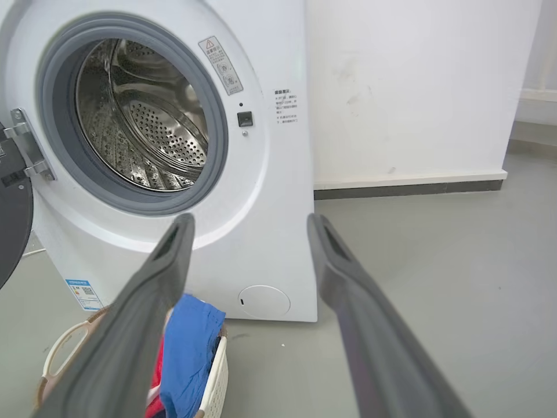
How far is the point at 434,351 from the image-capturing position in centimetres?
59.0

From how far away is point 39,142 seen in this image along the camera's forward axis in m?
0.485

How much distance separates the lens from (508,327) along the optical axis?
25.30 inches

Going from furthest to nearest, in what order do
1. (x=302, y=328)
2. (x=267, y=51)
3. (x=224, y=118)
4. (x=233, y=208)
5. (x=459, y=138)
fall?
(x=459, y=138) → (x=302, y=328) → (x=233, y=208) → (x=224, y=118) → (x=267, y=51)

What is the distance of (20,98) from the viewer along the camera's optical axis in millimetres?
446

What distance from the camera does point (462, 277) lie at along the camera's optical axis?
77.2 cm

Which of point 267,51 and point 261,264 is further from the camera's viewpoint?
point 261,264

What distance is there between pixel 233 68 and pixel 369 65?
664 mm

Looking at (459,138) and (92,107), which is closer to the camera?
(92,107)

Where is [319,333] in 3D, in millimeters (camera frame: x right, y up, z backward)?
(90, -280, -663)

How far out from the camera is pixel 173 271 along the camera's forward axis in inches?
3.36

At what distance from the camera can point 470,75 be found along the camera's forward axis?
2.987 feet

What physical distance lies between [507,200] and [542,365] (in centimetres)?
62.9

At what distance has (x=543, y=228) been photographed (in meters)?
0.900

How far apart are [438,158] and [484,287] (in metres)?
0.480

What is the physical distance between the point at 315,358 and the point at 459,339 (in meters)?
0.302

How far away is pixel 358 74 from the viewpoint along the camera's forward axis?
36.59 inches

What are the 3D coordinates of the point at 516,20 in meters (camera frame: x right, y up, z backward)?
(0.658, 0.524, -0.826)

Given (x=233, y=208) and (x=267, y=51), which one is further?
(x=233, y=208)

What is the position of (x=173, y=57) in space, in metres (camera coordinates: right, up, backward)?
(-0.151, 0.219, -0.396)

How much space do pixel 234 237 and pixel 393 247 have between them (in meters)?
0.554

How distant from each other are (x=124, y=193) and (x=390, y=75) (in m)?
0.846

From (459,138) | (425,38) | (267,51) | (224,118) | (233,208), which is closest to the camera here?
(267,51)
